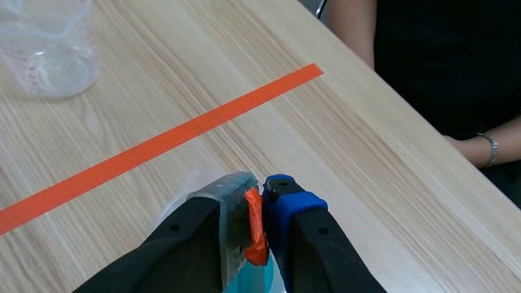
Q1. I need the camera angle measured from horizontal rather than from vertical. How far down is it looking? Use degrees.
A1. 55 degrees

